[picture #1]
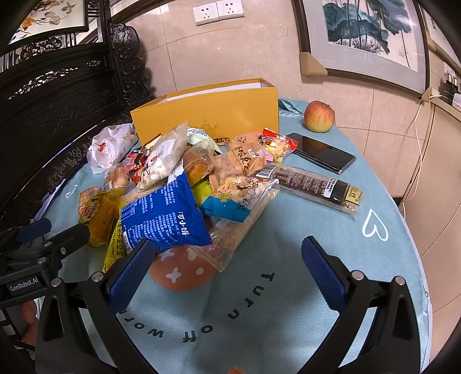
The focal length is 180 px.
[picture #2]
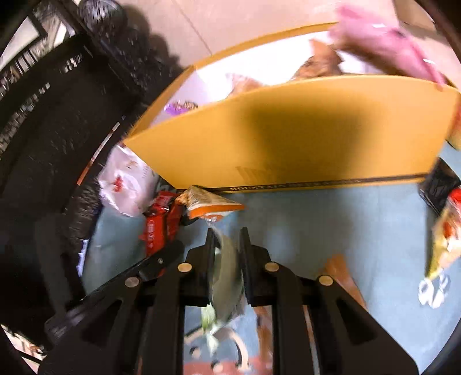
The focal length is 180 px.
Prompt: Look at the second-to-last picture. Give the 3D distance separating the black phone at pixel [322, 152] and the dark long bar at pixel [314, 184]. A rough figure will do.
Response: 12 cm

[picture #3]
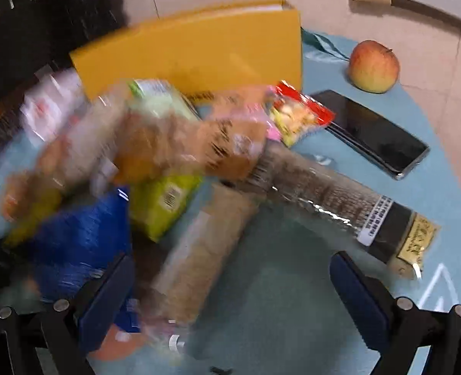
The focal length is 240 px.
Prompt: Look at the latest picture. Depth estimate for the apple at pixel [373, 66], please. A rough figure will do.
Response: 24 cm

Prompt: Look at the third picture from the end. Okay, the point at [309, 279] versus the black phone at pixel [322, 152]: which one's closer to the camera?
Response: the point at [309, 279]

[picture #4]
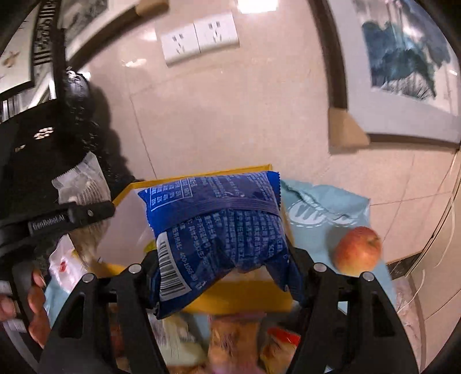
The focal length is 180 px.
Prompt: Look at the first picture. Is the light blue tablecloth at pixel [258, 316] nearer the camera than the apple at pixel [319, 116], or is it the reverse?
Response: the light blue tablecloth

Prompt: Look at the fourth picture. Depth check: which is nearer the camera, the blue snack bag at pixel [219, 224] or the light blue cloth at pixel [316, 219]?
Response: the blue snack bag

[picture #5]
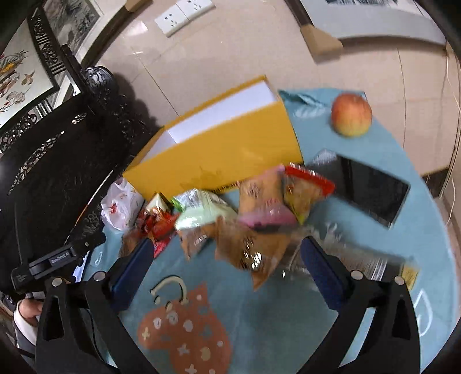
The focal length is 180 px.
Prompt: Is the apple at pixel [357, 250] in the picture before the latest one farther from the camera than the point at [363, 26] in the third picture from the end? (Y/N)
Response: N

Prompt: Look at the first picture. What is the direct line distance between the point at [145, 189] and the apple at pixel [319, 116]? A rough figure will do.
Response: 38 cm

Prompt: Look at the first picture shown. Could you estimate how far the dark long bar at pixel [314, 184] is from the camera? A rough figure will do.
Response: 20 cm

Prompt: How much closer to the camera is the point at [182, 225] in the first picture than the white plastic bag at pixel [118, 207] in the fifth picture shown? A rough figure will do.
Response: 23 cm

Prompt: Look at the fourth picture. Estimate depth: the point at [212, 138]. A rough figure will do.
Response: 41 cm

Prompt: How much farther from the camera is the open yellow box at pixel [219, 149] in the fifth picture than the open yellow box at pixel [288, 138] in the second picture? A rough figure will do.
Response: 13 cm

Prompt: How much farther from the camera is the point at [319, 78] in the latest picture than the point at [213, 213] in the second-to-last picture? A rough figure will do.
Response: 30 cm

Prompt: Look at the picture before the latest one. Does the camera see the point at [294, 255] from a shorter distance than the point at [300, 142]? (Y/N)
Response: Y

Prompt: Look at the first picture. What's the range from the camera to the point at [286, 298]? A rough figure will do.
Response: 13 cm

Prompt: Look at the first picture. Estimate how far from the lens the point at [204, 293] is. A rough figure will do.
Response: 15 cm

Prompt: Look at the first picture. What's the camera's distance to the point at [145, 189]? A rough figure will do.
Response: 25 cm

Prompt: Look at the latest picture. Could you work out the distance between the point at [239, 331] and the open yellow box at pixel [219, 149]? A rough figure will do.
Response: 23 cm

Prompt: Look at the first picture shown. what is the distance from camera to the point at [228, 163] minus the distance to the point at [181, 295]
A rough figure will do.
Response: 10 cm

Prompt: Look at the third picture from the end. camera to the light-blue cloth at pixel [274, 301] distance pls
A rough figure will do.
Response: 13 cm

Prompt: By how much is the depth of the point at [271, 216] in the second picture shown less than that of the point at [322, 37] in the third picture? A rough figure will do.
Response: 22 cm

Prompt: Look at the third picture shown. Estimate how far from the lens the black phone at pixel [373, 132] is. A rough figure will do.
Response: 20 cm

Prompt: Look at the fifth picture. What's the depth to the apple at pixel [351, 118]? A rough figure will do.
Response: 21 cm

